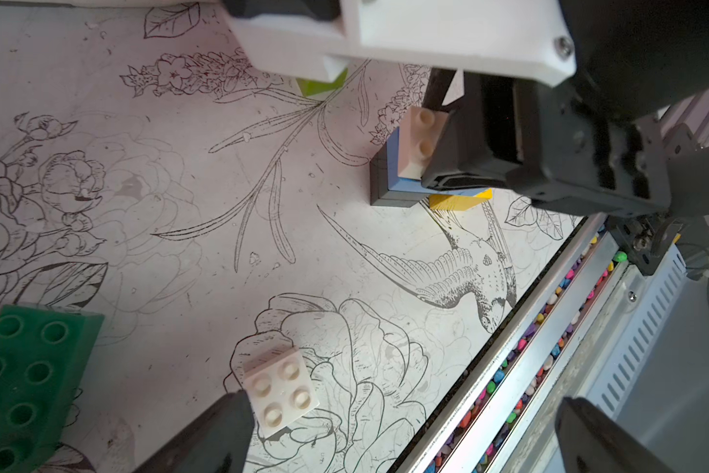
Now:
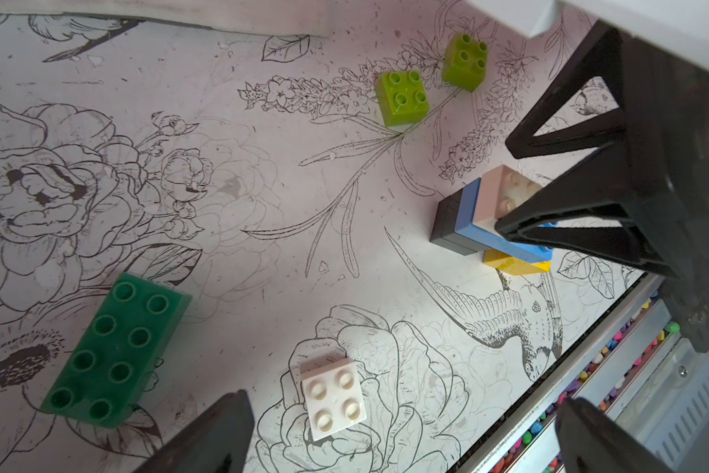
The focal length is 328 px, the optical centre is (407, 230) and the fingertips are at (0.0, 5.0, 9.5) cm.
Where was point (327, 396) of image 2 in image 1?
[272, 391]
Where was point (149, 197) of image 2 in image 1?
[30, 214]
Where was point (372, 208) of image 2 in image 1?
[301, 187]
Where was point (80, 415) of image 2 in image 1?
out of view
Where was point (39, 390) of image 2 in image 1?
out of view
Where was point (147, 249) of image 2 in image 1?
[38, 273]
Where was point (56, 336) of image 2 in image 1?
out of view
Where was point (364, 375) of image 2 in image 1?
[315, 361]
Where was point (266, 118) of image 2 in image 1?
[160, 104]
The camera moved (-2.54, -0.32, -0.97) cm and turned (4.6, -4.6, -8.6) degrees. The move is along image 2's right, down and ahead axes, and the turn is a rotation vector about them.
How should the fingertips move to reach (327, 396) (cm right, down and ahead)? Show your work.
Same point in image 1: (272, 391)
Lens distortion: small
Without the rotation = (272, 391) rotated by (-4.6, 4.6, 8.6) degrees = (273, 398)
Disparity in x = 273 − 327 = -54 px
Pixels from centre = 273 − 407 = -134 px
Depth = (focal length × move right − pixels from centre × move ahead) ÷ disparity = (328 × (-2.54) − (-134) × (-0.97)) ÷ (-54) = (-833.12 − 129.98) ÷ (-54) = -963.1 ÷ (-54) = 17.8 cm
Right of the camera ≈ -4.3 cm
Down from the camera ≈ 8.5 cm
Offset = (right, down, depth) − fingertips = (-4.3, 8.5, 17.8) − (0.0, 5.0, 9.5) = (-4.3, 3.5, 8.3) cm
Would the fingertips close on that exact spot? no
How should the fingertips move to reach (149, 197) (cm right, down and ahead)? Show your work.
Same point in image 1: (30, 214)
Lens distortion: small
Without the rotation = (30, 214) rotated by (-4.6, 4.6, 8.6) degrees = (92, 191)
Disparity in x = 92 − 149 = -57 px
Pixels from centre = 92 − 407 = -315 px
Depth = (focal length × move right − pixels from centre × move ahead) ÷ disparity = (328 × (-2.54) − (-315) × (-0.97)) ÷ (-57) = (-833.12 − 305.55) ÷ (-57) = -1138.67 ÷ (-57) = 20.0 cm
Right of the camera = (x − centre x) × depth ÷ focal length = (149 − 407) × 20.0 ÷ 328 = -15.7 cm
Down from the camera = (y − centre y) × depth ÷ focal length = (197 − 230) × 20.0 ÷ 328 = -2.0 cm
Offset = (right, down, depth) − fingertips = (-15.7, -2.0, 20.0) − (0.0, 5.0, 9.5) = (-15.7, -7.0, 10.5) cm
Would the fingertips close on that exact spot? no
